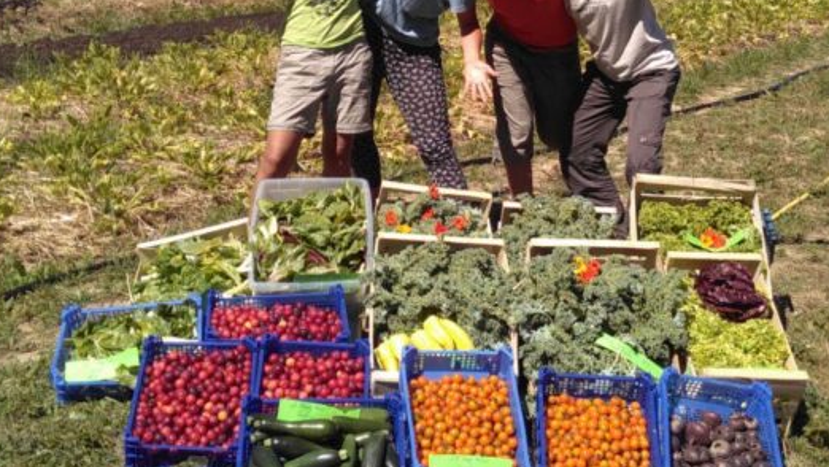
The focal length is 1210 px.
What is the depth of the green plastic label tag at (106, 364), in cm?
515.2
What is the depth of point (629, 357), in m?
5.05
